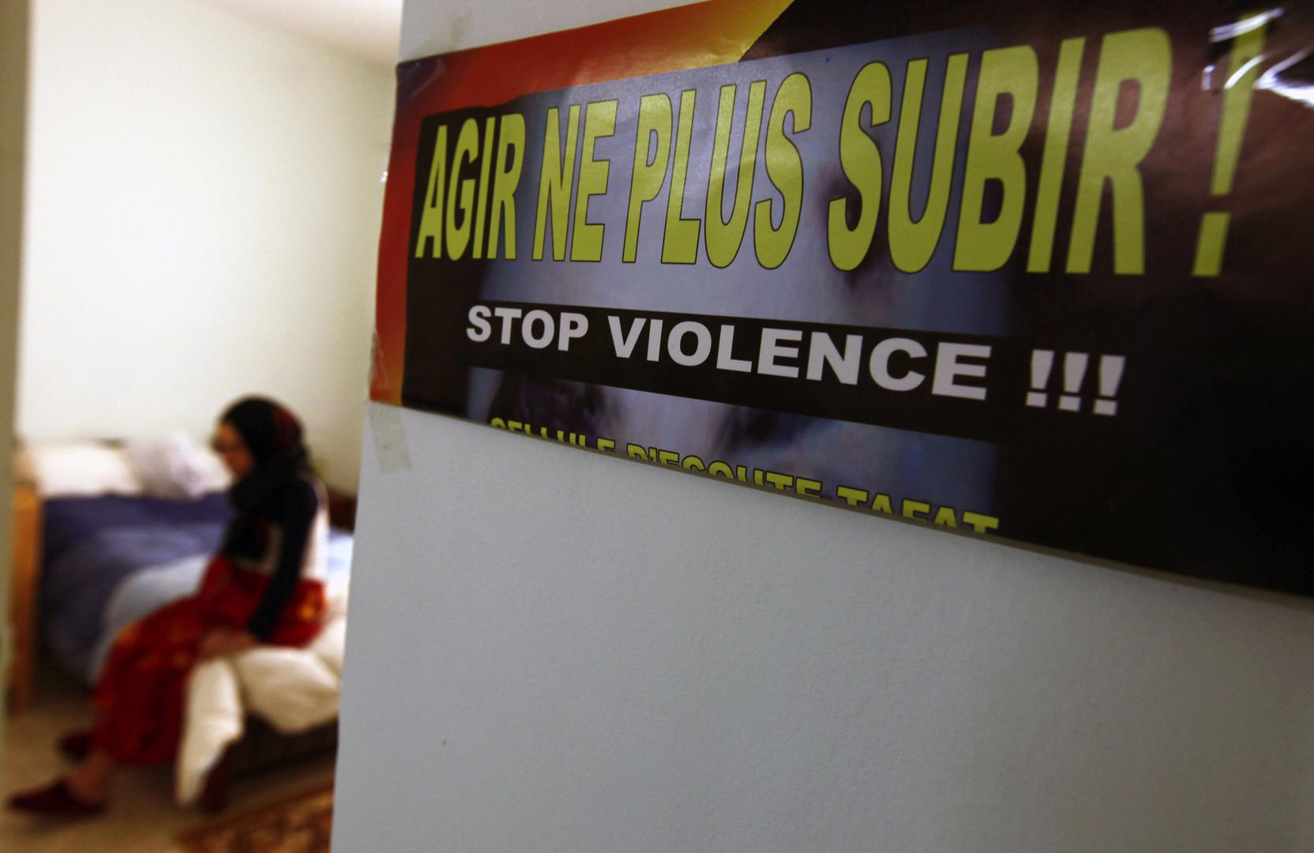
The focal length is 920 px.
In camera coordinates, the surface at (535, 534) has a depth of 1.16 m.
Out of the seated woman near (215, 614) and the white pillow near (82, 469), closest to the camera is the seated woman.
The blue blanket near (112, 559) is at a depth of 2.95 m.
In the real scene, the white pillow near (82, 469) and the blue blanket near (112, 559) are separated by 0.78 m, point to point.
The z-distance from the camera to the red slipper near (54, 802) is 2.43 m.
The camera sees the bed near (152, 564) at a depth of 2.93 m.
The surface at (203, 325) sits 4.10 m from the camera.
